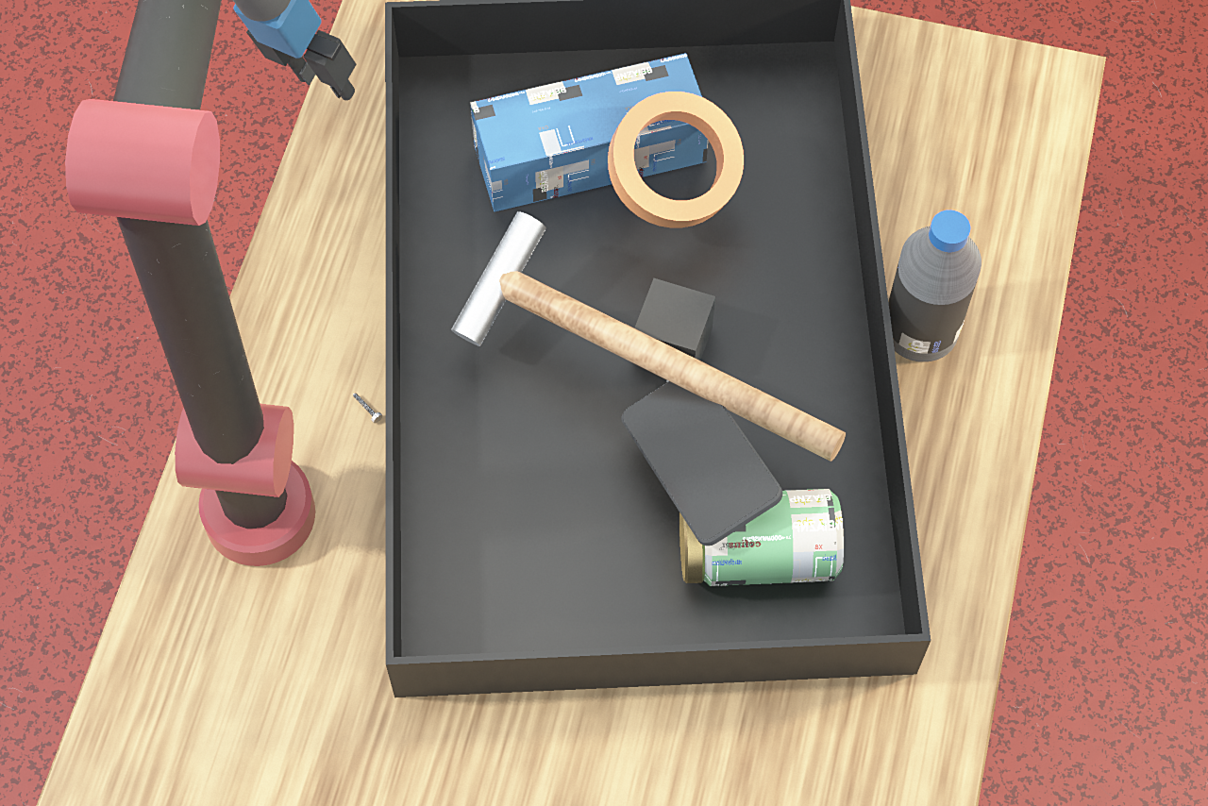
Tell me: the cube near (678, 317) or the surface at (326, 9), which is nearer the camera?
The cube near (678, 317)

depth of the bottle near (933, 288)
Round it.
5ft

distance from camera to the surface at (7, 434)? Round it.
9ft

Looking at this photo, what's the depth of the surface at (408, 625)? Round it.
5ft

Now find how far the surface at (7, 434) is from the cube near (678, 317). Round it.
4ft

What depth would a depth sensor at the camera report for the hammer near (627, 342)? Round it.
5ft

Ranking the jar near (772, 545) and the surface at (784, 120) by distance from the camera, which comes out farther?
The surface at (784, 120)

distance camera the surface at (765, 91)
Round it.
6ft

